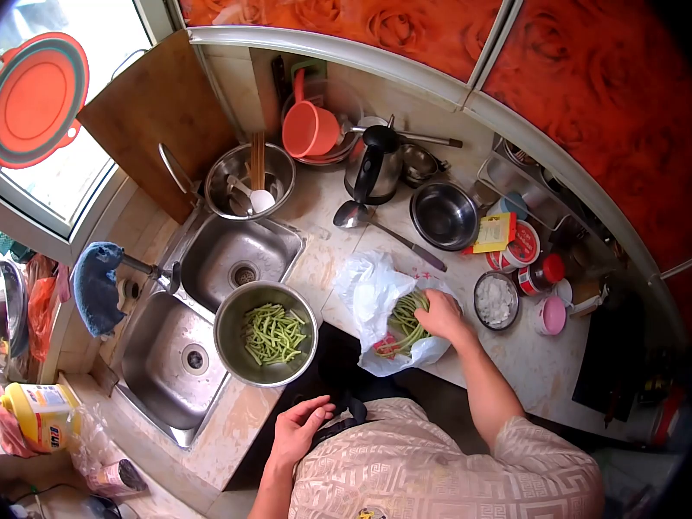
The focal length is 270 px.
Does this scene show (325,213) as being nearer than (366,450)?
No

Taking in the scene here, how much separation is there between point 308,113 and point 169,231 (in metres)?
0.538

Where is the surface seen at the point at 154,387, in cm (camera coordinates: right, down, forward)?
(-68.2, 46.4, 69.1)

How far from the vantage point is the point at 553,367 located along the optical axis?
21.64 inches

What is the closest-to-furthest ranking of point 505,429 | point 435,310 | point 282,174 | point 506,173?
point 505,429 → point 435,310 → point 506,173 → point 282,174

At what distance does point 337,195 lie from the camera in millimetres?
723

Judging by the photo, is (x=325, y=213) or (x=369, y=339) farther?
(x=325, y=213)

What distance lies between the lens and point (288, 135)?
662 mm

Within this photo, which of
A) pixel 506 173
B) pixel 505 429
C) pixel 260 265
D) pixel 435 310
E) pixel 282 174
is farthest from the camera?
pixel 260 265

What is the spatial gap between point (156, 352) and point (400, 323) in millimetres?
837

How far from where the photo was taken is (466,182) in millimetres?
723

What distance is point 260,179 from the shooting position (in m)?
0.673

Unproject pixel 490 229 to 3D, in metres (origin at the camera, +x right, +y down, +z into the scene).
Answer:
(0.377, -0.077, 0.618)

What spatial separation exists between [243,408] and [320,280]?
1.259 feet

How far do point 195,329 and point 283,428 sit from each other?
2.003 ft

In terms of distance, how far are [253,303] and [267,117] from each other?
0.492m

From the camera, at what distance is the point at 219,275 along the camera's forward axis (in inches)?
31.51

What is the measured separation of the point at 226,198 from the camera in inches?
27.81

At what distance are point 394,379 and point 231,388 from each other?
56.8cm

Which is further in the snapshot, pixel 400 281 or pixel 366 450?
pixel 400 281

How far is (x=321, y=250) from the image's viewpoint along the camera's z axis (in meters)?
0.670

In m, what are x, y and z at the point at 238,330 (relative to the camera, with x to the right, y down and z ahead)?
(-0.255, 0.170, 0.585)

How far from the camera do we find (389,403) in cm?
50.5
